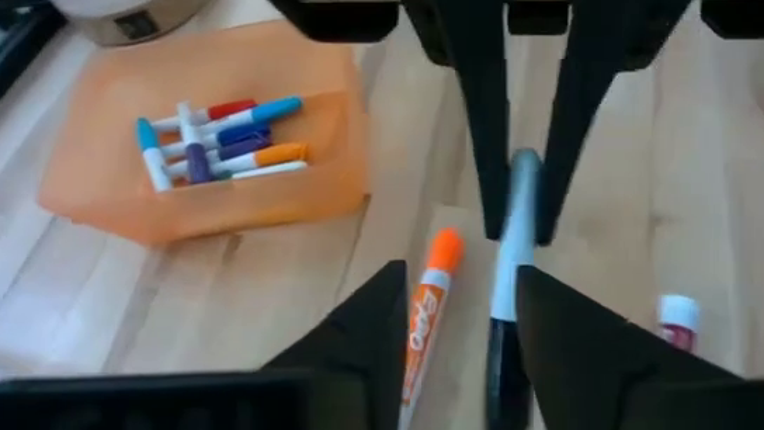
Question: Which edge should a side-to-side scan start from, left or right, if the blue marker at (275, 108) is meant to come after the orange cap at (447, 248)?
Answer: right

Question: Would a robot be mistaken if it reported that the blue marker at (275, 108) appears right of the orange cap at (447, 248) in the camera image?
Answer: yes

